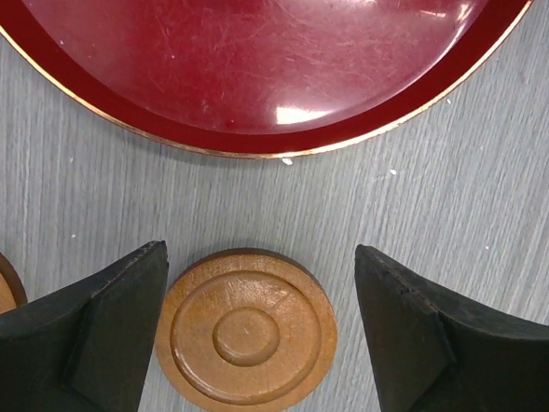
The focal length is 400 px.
| camera depth of the spot at [369, 242] | 24 cm. |
| the spot at [456, 101] camera distance | 23 cm. |
| point-to-point distance the spot at [138, 256]–the spot at [82, 305] | 4 cm. |
| camera-to-spot at [82, 305] distance | 9 cm. |
| more remote of the spot at [533, 275] and the spot at [138, 256] | The spot at [533, 275]. |
| the spot at [456, 101] to the spot at [533, 275] straight line | 12 cm. |
| range to the spot at [376, 193] | 24 cm. |
| Distance (the spot at [128, 185], the spot at [369, 242]) | 15 cm. |
